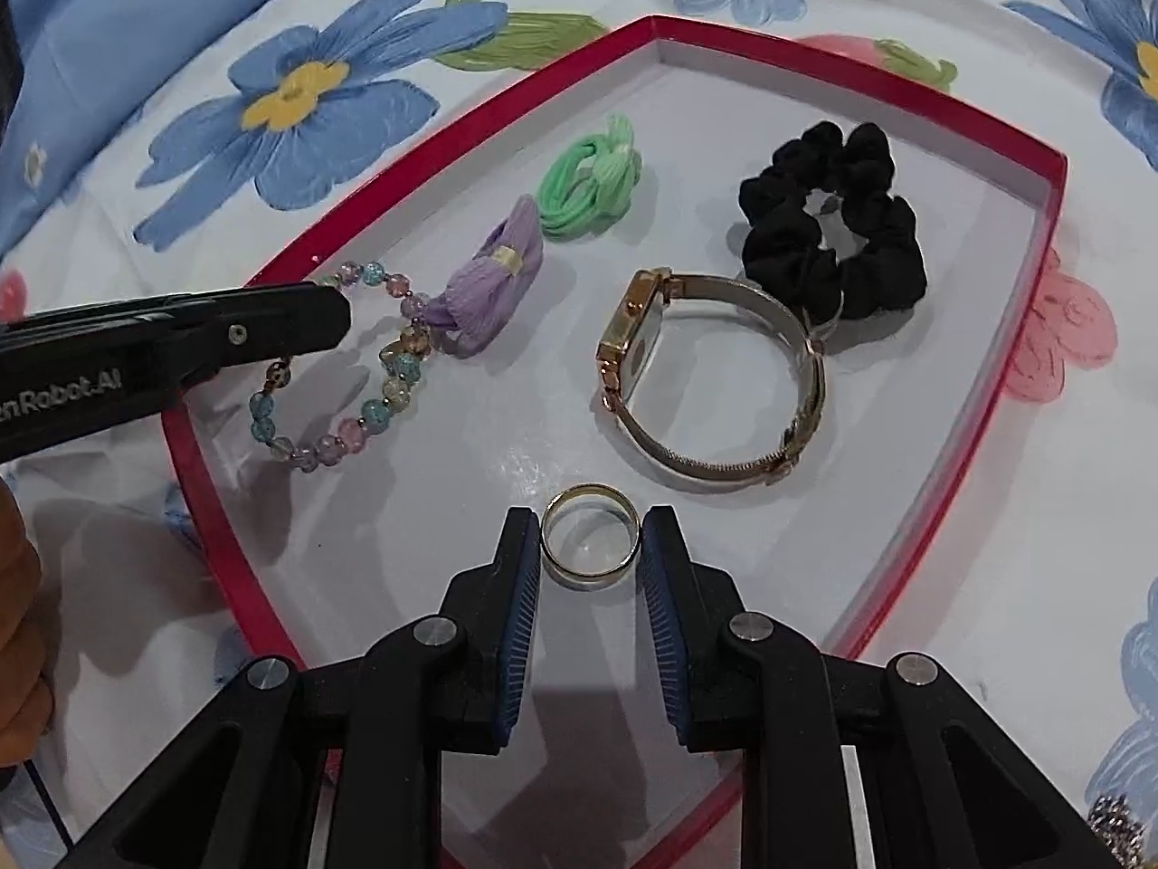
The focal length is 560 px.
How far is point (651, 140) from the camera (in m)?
0.216
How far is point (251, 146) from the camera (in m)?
0.277
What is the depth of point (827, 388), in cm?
14.1
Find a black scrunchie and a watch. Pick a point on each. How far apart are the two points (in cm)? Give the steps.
Black scrunchie: at (787, 260), depth ≈ 14.6 cm
Watch: at (626, 346), depth ≈ 13.6 cm
Gap in the image plane ≈ 5.2 cm
Depth gap = 14.6 - 13.6 = 1.0 cm
Straight-line distance = √(gap in the image plane² + depth gap²) = √(5.2² + 1.0²) = 5.3 cm
